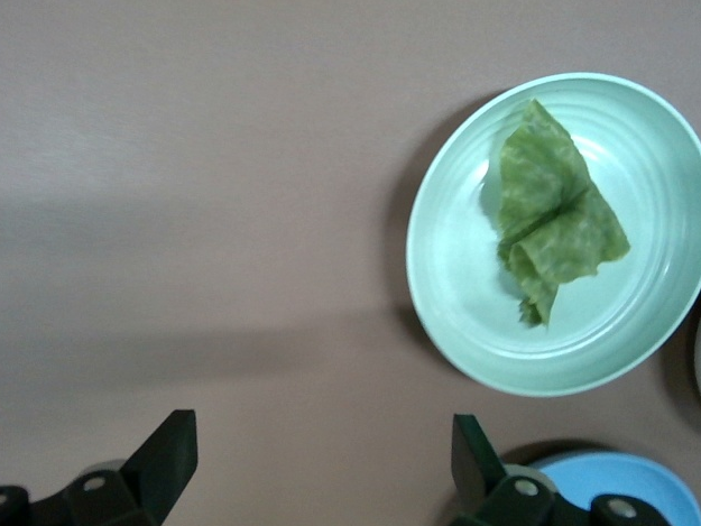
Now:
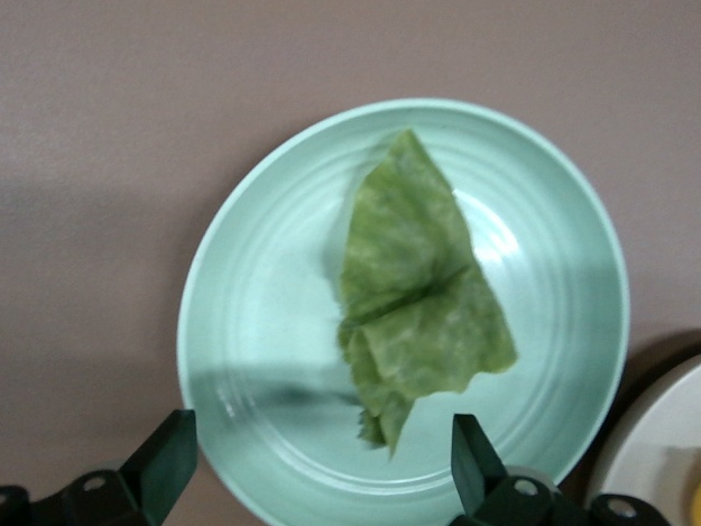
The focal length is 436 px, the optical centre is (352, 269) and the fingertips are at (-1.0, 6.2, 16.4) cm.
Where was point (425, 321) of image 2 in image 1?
[563, 231]
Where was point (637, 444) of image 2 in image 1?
out of view
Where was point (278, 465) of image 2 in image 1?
[472, 345]
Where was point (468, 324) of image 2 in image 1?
[592, 228]
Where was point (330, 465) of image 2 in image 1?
[504, 342]
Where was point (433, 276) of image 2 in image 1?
[562, 199]
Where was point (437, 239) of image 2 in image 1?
[563, 172]
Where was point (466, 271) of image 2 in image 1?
[587, 192]
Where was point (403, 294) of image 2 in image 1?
[540, 216]
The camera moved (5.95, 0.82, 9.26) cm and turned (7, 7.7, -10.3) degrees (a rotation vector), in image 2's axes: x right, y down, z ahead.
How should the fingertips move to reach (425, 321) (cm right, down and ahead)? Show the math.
In image 1: (563, 231)
Lens distortion: small
With the camera's turn undone = (563, 231) rotated by (-7, -7.7, 10.3) degrees = (494, 316)
Parallax in x = 494 - 425 = 69 px
Pixels from centre = 494 - 352 = 142 px
Depth = (focal length * move right - pixels from centre * move ahead) / parallax = (436 * 5.95 - 142 * 9.26) / 69 = (2594.2 - 1314.92) / 69 = 1279.28 / 69 = 18.5 cm
Right of the camera = (x - centre x) * depth / focal length = (425 - 352) * 18.5 / 436 = 3.1 cm
Down from the camera = (y - centre y) * depth / focal length = (321 - 269) * 18.5 / 436 = 2.2 cm
From the fingertips = (right, down, depth) - fingertips = (3.1, 2.2, 18.5) - (-1.0, 6.2, 16.4) = (4.1, -4.0, 2.1) cm
If I closed now, would that point be between the fingertips? no
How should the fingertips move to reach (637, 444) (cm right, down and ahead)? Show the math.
In image 1: out of view, so can't triangulate
Depth by eye: about 22.7 cm
Right of the camera: about 15.0 cm
Down from the camera: about 9.2 cm
From the fingertips = (right, down, depth) - fingertips = (15.0, 9.2, 22.7) - (-1.0, 6.2, 16.4) = (16.0, 3.0, 6.3) cm
If I closed now, would that point be between the fingertips? no
